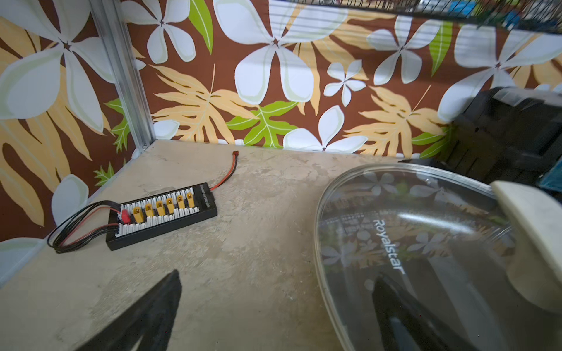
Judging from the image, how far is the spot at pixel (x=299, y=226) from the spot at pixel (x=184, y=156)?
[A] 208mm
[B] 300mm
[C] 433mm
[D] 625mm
B
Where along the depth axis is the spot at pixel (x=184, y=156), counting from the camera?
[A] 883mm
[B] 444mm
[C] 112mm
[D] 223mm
B
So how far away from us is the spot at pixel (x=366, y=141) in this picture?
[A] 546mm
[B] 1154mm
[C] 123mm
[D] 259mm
A
